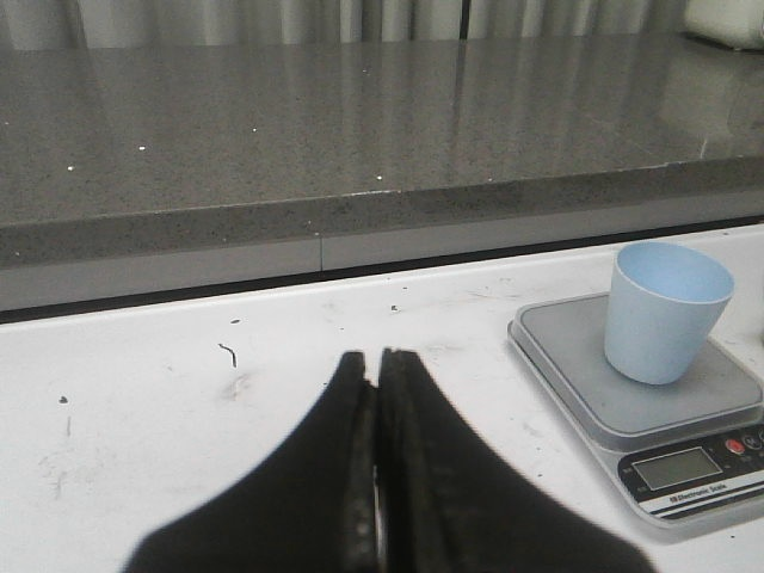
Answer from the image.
Sliding the scale at (x=677, y=444) over to the cup would move it in the image in this vertical direction: up.
Horizontal centring requires the scale at (x=677, y=444) to move toward the left.
